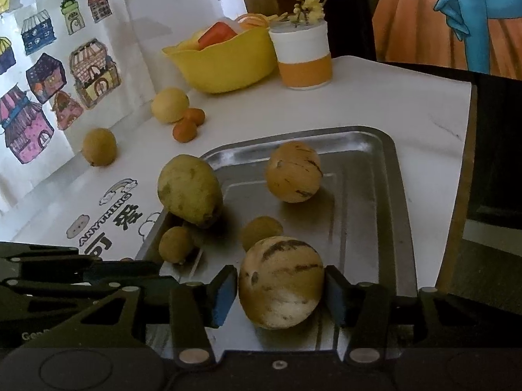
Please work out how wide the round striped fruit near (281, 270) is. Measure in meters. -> ~0.04 meters.
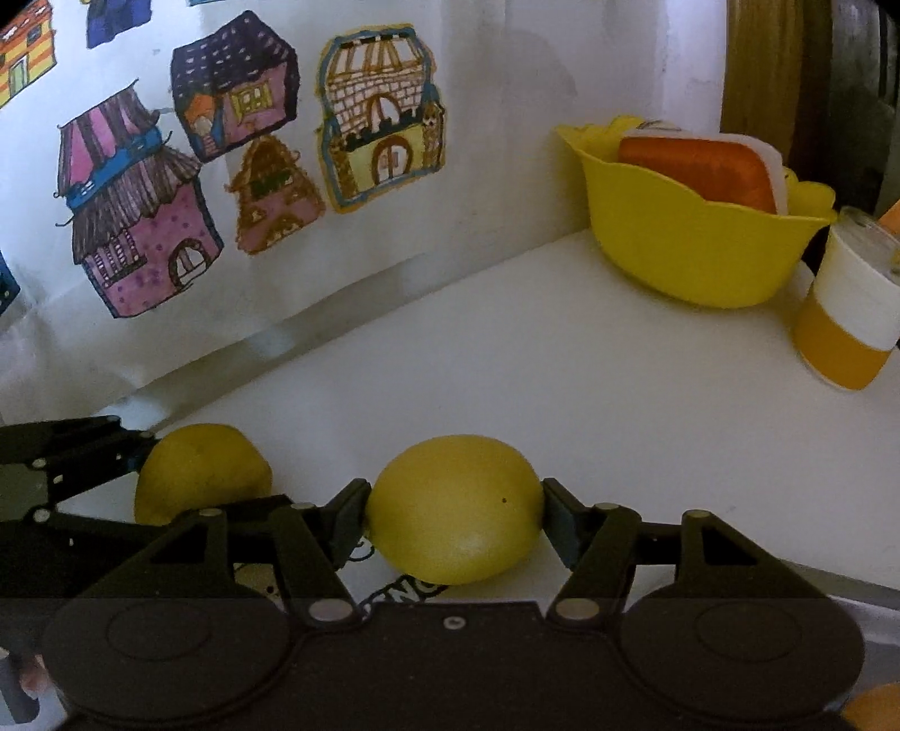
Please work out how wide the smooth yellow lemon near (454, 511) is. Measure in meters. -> ~0.05 meters.
